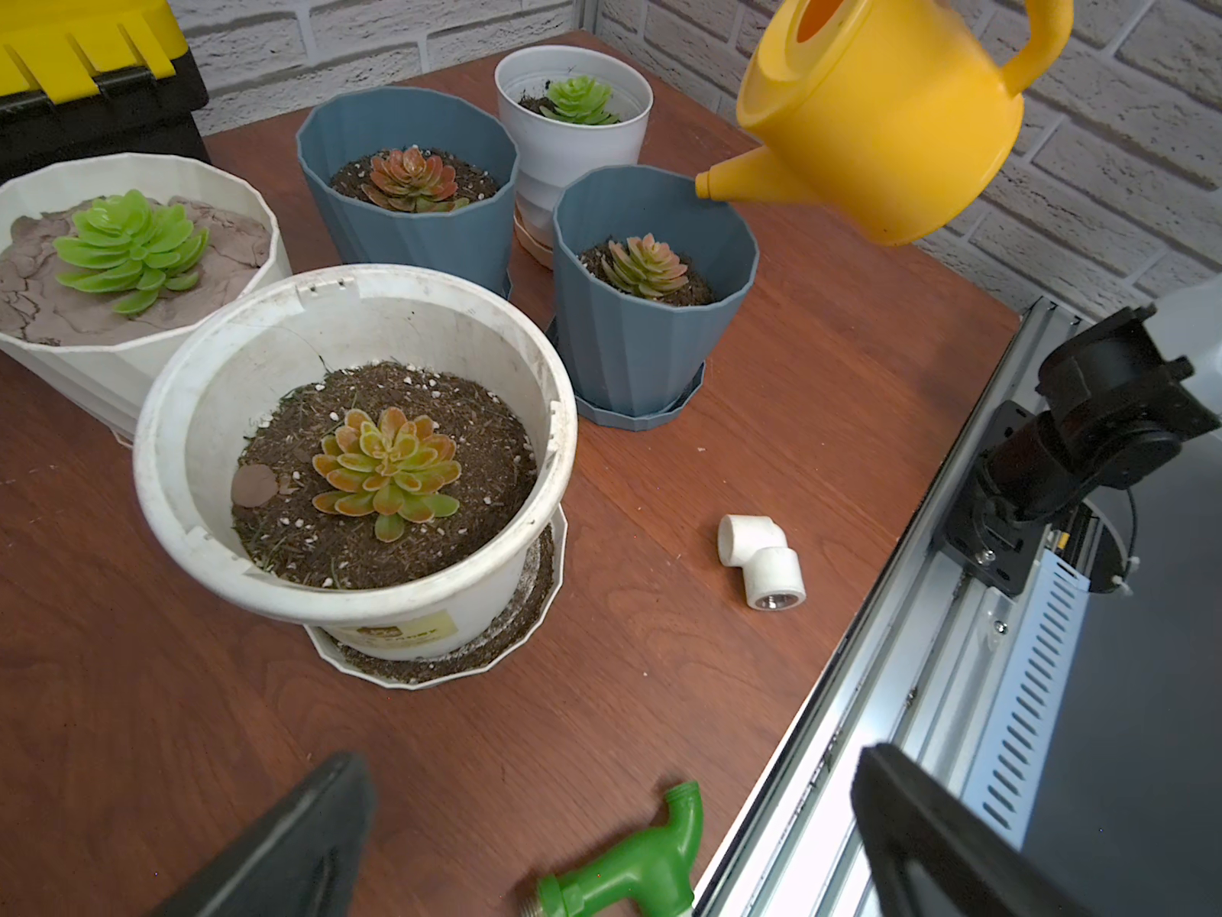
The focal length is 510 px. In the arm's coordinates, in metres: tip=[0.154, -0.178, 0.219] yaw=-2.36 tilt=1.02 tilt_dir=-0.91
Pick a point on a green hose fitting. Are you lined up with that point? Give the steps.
Green hose fitting: pixel (641, 864)
Spot straight below the gripper: (536, 791)
Offset right in the image ~ 0.052 m
Offset up in the image ~ -0.029 m
Image right, in the arm's axes = (cos(yaw), sin(yaw)) = (cos(-2.36), sin(-2.36)) = (-0.710, -0.704)
Image up, in the arm's axes = (-sin(yaw), cos(yaw)) = (0.704, -0.710)
Move = offset right * image right + offset up * image up = 0.052 * (-0.710, -0.704) + (-0.029) * (0.704, -0.710) = (-0.057, -0.016) m
New position = tip + move = (0.154, -0.178) + (-0.057, -0.016) = (0.097, -0.194) m
Length of the move = sqrt((-0.057)**2 + (-0.016)**2) = 0.059 m
Lined up (within 0.02 m)? 0.059 >= 0.02, so no
